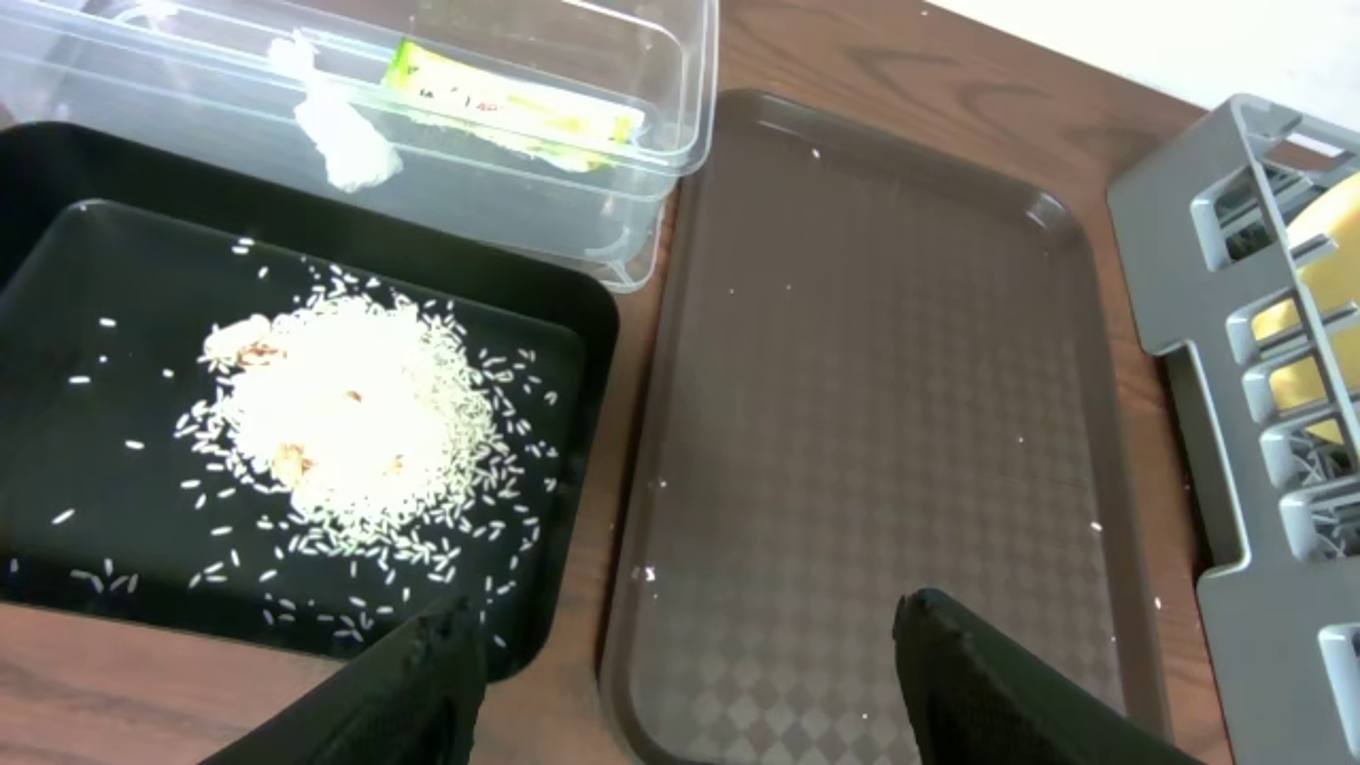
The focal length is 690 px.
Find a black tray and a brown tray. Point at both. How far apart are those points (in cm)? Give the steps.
Black tray: pixel (124, 219), depth ~ 32.4 cm
Brown tray: pixel (880, 457), depth ~ 38.9 cm
Difference across the image ~ 39.5 cm
Depth difference = 38.9 - 32.4 = 6.5 cm
Straight-line distance = sqrt(difference across the image**2 + depth difference**2) = sqrt(39.5**2 + 6.5**2) = 40.0 cm
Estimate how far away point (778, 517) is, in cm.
35.7
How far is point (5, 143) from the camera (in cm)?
28.5
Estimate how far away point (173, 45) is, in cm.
26.3
